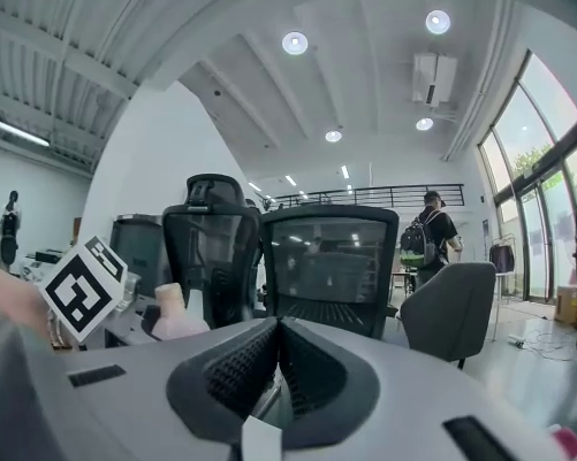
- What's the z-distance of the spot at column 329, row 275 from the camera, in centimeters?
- 60.0 cm
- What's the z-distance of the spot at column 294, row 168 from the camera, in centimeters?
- 642.8 cm
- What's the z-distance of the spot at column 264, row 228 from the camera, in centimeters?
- 64.3 cm
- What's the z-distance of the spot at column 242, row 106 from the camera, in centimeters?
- 448.8 cm
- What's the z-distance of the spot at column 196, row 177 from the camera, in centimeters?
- 70.5 cm
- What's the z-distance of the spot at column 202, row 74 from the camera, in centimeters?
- 333.5 cm
